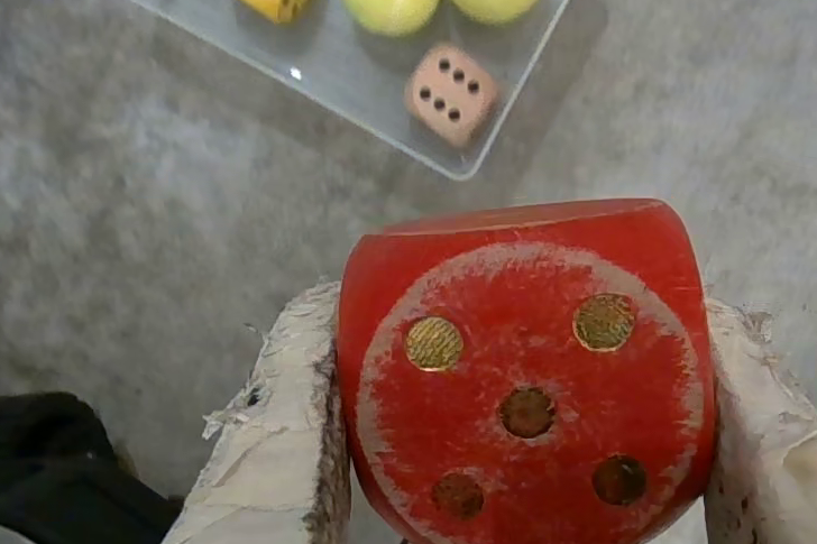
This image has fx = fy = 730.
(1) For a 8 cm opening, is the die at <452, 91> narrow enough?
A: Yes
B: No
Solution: A
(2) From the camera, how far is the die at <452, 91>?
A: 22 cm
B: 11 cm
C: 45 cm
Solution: C
